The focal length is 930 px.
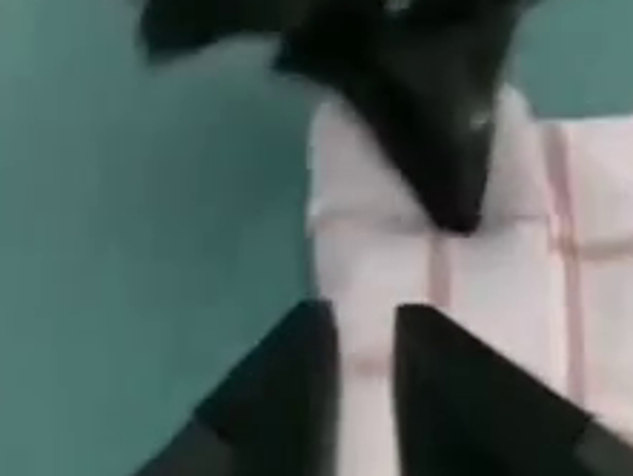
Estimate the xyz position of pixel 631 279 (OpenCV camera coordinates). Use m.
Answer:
(0.105, 0.014, 0.317)

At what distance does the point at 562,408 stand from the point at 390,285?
250 mm

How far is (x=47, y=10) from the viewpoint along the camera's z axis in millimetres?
425

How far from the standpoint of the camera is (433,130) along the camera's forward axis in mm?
296

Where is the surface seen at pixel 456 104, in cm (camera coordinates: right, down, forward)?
(4.4, -4.2, 29.1)

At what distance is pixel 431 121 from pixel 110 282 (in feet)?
0.406

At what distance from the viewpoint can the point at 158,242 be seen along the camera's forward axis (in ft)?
1.096

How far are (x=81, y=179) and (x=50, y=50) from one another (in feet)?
0.278

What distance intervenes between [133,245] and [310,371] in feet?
0.843

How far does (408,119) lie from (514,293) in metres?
0.074

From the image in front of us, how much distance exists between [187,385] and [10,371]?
59 mm

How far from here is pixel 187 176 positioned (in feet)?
1.165

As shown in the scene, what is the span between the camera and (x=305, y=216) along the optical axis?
0.342 meters

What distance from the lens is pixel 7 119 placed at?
1.240 ft

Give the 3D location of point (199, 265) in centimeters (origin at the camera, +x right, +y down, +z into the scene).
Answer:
(-4.2, 0.9, 32.7)

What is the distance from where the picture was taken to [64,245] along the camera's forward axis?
33.4cm

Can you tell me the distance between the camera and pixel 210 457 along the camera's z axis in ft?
0.225

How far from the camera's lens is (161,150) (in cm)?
36.4
